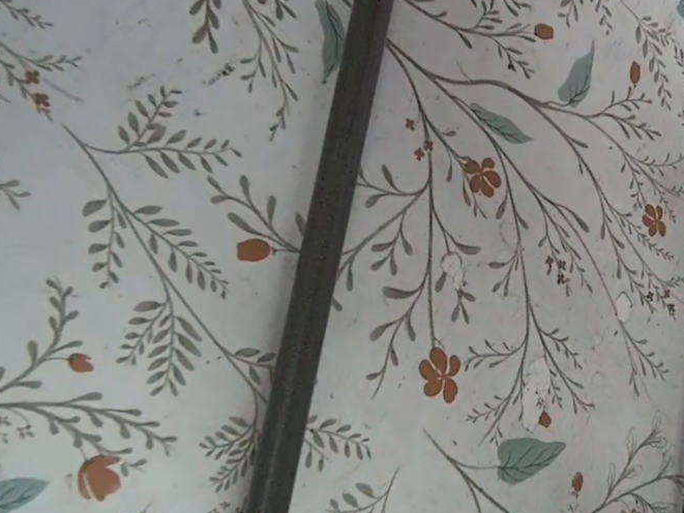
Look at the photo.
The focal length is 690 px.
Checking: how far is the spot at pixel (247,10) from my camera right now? 26.0 centimetres
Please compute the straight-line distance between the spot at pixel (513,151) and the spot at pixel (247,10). 10.8 centimetres
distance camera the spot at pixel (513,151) 28.1 centimetres
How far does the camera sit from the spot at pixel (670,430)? 28.2 centimetres
